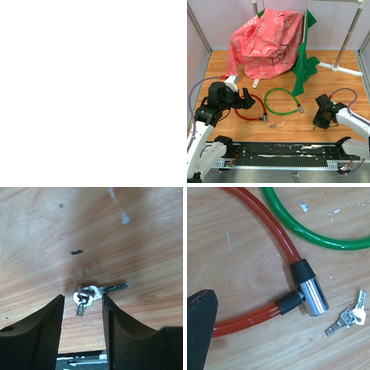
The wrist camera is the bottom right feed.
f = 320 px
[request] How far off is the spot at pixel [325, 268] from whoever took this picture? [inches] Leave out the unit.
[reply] 14.2
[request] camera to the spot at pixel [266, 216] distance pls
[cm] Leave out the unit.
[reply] 33.1
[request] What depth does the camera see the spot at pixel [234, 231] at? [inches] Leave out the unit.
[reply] 13.0
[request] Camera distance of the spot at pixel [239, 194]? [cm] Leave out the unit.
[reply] 32.4
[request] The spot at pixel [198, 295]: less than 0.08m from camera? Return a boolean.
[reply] False
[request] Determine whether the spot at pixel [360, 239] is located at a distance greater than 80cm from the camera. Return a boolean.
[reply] False
